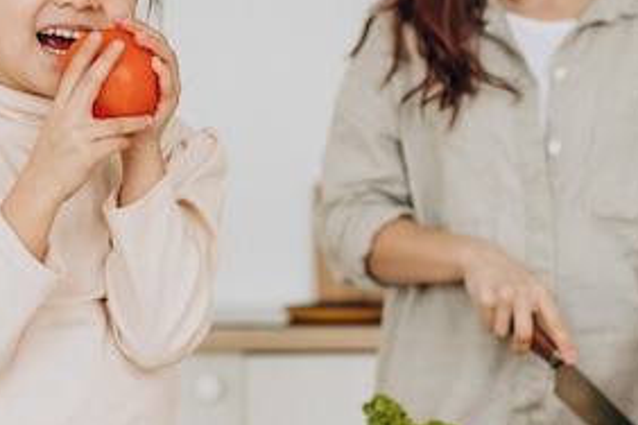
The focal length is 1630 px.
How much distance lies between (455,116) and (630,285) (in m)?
0.32

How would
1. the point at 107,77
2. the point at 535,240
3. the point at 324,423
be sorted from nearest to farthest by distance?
the point at 107,77, the point at 535,240, the point at 324,423

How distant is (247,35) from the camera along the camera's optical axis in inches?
150

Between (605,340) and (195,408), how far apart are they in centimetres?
129

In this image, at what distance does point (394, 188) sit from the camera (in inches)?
86.3

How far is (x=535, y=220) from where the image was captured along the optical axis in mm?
2148

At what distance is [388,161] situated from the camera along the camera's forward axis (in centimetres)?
219

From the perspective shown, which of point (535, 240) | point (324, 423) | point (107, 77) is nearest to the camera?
point (107, 77)

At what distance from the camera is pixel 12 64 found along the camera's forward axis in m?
1.51

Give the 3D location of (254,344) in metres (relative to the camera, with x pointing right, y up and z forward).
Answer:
(-0.13, -0.26, 3.23)

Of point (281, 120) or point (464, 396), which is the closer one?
point (464, 396)

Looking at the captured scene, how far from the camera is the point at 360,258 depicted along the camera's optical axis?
2148 mm

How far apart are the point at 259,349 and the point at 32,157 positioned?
1.90 m

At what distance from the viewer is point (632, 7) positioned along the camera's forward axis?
218 centimetres

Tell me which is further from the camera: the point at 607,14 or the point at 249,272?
the point at 249,272

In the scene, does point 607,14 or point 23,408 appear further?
point 607,14

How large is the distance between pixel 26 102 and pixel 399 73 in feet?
2.53

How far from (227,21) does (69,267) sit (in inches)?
93.5

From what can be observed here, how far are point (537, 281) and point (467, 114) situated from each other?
35 cm

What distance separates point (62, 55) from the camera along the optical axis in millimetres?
1498

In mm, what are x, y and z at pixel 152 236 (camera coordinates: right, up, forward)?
(-144, -20, 1422)

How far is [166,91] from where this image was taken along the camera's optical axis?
55.9 inches

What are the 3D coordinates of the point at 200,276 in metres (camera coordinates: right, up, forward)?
(-0.11, -0.06, 1.46)
